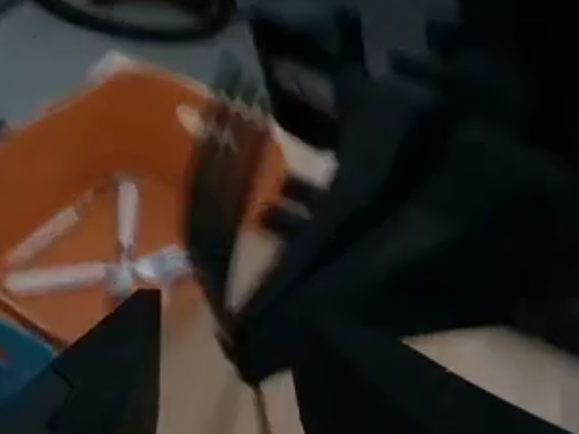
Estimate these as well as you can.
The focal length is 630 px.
**Depth ordering question: the spot at <165, 365> in front of the spot at <143, 49> relative to the camera?
[A] Yes
[B] No**
[A] Yes

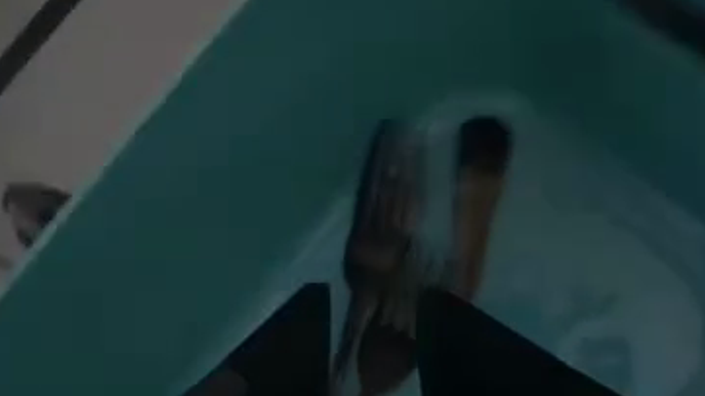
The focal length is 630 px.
**Depth ordering question: the spot at <651, 153> in front of the spot at <127, 12> relative to the camera?
[A] No
[B] Yes**
[B] Yes

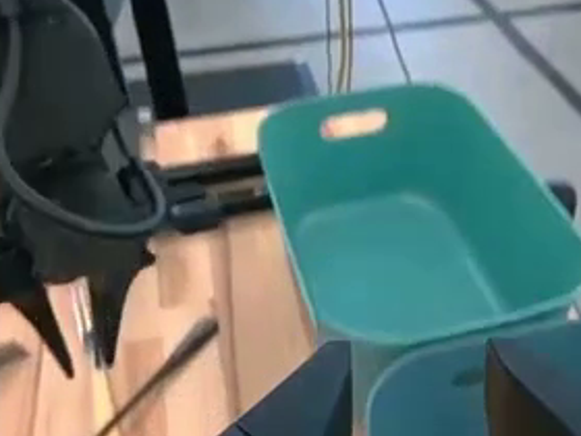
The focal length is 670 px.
**Depth ordering question: the spot at <3, 420> in front of the spot at <175, 1> relative to the camera?
[A] Yes
[B] No**
[A] Yes

